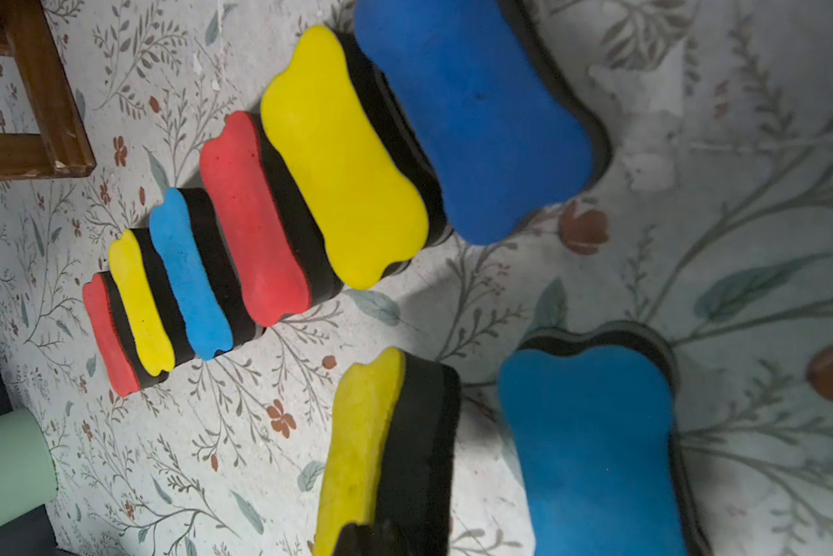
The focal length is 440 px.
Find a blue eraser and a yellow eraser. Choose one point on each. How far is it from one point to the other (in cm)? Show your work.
Blue eraser: at (515, 143), depth ≈ 9.9 cm
Yellow eraser: at (366, 206), depth ≈ 12.9 cm
Difference in the image plane ≈ 3.5 cm
Depth difference = 12.9 - 9.9 = 3.0 cm
Total distance = sqrt(difference in the image plane^2 + depth difference^2) = sqrt(3.5^2 + 3.0^2) = 4.6 cm
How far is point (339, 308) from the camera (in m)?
0.17
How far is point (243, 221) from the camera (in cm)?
16.4
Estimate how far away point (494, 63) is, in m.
0.10
